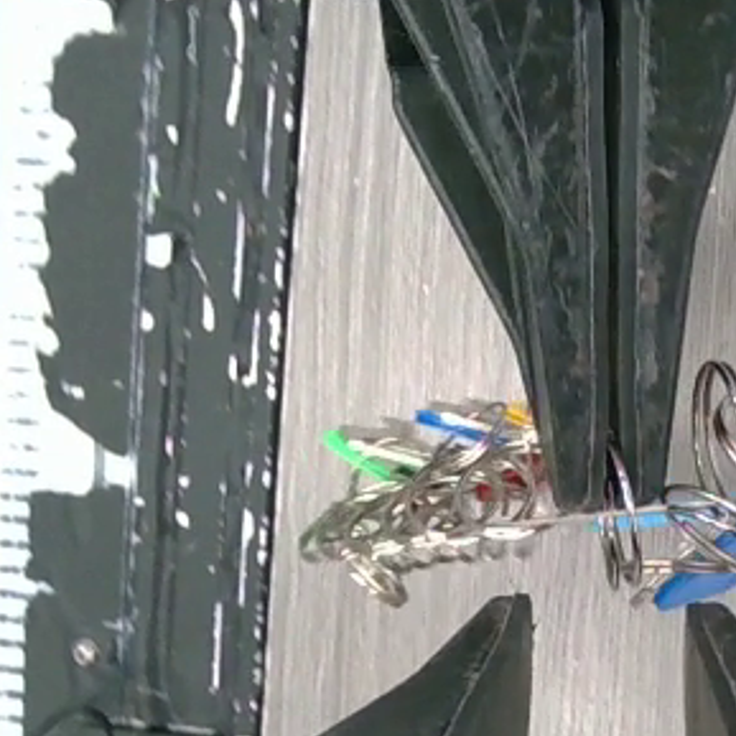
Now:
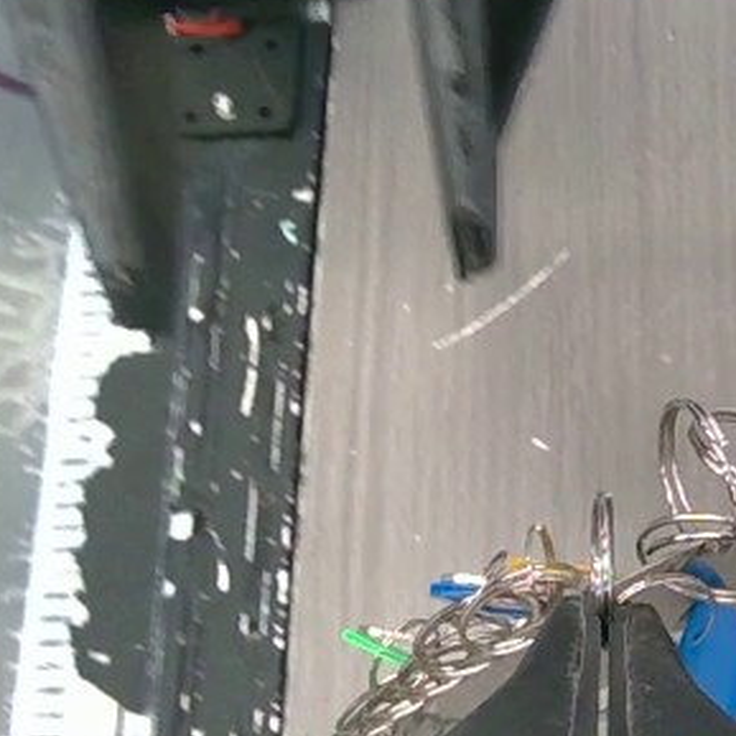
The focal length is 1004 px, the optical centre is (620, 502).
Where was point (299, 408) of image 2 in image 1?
[294, 122]
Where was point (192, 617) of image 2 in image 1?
[174, 355]
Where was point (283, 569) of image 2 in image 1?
[276, 310]
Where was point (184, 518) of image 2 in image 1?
[162, 241]
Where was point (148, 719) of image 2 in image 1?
[131, 461]
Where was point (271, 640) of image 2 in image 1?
[262, 388]
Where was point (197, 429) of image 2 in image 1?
[174, 136]
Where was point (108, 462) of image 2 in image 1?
[70, 166]
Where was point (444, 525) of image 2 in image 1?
[456, 278]
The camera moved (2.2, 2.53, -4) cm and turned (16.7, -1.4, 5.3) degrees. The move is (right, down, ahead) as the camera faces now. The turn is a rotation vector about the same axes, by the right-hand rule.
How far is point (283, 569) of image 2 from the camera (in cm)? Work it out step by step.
Same point in image 1: (276, 310)
Lens distortion: small
Corrected for the turn = (276, 310) rotated by (-16.7, 1.4, -5.3) degrees = (303, 636)
Parallax in y = 636 - 569 = 67 px
Pixels from centre = 636 - 502 = 134 px
Depth = (focal length * move down - pixels from centre * move ahead) / parallax = (1004 * 2.53 - 134 * (-4)) / 67 = (2540.12 - (-536)) / 67 = 3076.12 / 67 = 45.9 cm
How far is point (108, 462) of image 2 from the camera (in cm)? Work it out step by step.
Same point in image 1: (70, 166)
Lens distortion: too large to triangulate
Estimated depth ≈ 48.5 cm
